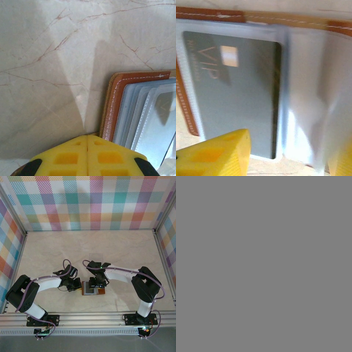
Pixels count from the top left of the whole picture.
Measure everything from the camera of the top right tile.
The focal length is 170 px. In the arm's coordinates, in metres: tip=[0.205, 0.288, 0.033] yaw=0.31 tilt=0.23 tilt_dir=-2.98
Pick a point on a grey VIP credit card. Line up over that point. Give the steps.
Grey VIP credit card: at (230, 94)
Going straight down, the gripper lands at: (292, 119)
Error right in the image ≈ -0.038 m
Error up in the image ≈ 0.015 m
Image right, in the arm's axes = (cos(yaw), sin(yaw)) = (cos(0.31), sin(0.31)) = (0.952, 0.305)
Image up, in the arm's axes = (-sin(yaw), cos(yaw)) = (-0.305, 0.952)
Move = error right × image right + error up × image up = -0.038 × (0.952, 0.305) + 0.015 × (-0.305, 0.952) = (-0.041, 0.003) m
Goal = tip + move = (0.205, 0.288) + (-0.041, 0.003) = (0.164, 0.291) m
Distance to move = √((-0.041)² + 0.003²) = 0.041 m
Lined up before moving (within 0.02 m)? 0.041 ≥ 0.02, so no
